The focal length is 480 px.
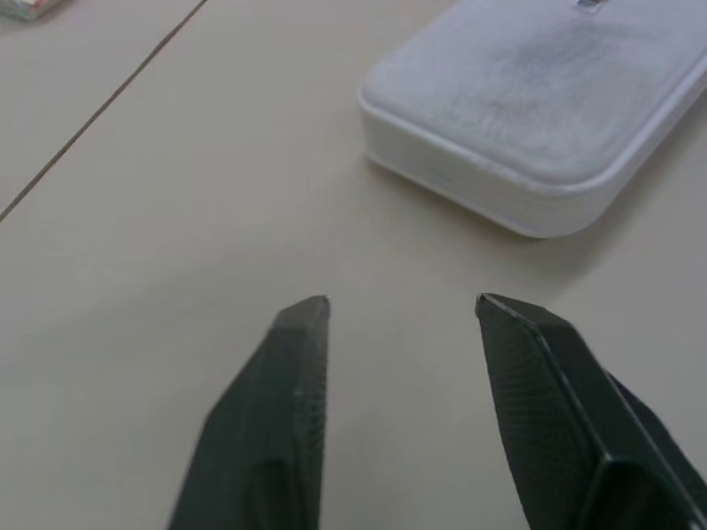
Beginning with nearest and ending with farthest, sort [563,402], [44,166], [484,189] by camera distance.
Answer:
[563,402] → [484,189] → [44,166]

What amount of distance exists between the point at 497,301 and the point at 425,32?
0.406ft

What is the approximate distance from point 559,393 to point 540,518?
0.02 m

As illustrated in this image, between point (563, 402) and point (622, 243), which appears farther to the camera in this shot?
point (622, 243)

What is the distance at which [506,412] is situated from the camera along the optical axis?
8.3 cm

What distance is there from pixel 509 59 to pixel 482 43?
0.041 feet

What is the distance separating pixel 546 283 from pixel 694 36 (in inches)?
3.74

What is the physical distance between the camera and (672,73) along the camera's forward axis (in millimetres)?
146

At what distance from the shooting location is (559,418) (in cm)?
6.3

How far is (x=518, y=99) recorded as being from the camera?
146mm

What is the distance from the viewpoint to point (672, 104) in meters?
0.14

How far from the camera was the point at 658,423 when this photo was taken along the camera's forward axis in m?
0.06

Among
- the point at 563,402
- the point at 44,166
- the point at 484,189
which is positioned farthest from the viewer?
the point at 44,166

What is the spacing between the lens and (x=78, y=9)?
0.919 ft

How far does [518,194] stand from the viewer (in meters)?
0.14

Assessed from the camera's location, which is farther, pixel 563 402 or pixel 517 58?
pixel 517 58

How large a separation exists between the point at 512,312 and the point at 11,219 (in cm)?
20.5

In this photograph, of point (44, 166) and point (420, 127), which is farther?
point (44, 166)

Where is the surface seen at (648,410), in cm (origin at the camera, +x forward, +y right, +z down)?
(6.2, 3.9, 1.9)

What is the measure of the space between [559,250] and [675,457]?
0.10 meters

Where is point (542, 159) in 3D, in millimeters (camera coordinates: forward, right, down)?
(135, 53, -29)

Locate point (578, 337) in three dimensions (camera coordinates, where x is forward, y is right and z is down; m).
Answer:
(0.072, 0.034, 0.011)

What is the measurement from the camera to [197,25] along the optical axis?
0.25 metres
